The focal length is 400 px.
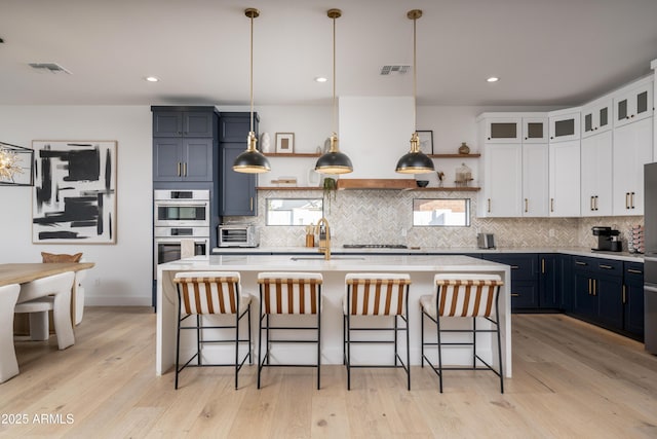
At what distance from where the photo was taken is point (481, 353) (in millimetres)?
3480

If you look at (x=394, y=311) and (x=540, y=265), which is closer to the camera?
(x=394, y=311)

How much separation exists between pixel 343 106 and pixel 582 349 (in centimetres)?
384

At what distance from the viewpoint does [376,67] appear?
14.4ft

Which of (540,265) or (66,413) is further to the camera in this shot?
(540,265)

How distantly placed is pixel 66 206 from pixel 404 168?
203 inches

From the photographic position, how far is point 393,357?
11.3 feet

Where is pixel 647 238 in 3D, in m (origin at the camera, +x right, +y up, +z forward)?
(3.07, -0.18, 3.87)

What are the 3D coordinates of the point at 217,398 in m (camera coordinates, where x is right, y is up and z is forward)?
(-0.79, -1.26, 2.84)

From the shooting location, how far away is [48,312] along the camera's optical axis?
4.37 m

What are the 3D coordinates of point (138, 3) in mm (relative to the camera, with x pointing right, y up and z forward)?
(-1470, 1665, 3102)

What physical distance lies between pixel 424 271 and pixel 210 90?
364cm

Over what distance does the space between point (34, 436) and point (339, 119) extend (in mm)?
4332

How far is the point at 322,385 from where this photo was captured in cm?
306

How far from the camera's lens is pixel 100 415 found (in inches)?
102

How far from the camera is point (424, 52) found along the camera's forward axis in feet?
13.2

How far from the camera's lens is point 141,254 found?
5914 millimetres

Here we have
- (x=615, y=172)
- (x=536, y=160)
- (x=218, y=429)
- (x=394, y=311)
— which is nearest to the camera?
(x=218, y=429)

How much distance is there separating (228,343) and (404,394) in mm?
1538

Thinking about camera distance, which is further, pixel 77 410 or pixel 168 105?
pixel 168 105

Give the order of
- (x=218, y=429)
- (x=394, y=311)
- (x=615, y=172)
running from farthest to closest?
(x=615, y=172)
(x=394, y=311)
(x=218, y=429)

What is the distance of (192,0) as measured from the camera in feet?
10.0

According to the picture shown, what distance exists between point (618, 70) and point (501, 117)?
4.77 ft
